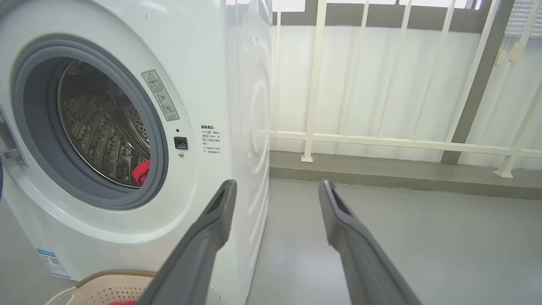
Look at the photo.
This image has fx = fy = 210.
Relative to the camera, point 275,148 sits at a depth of 125 cm.
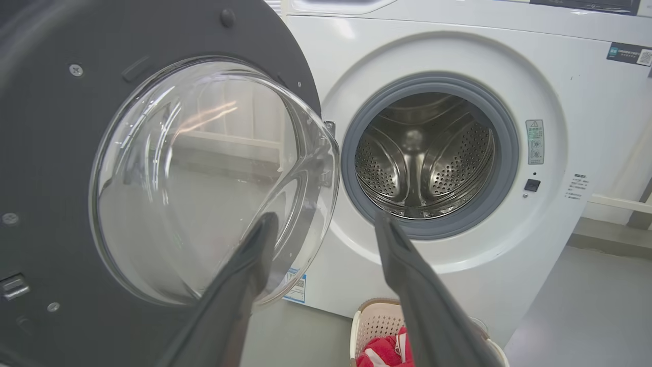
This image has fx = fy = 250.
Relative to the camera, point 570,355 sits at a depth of 59 cm.
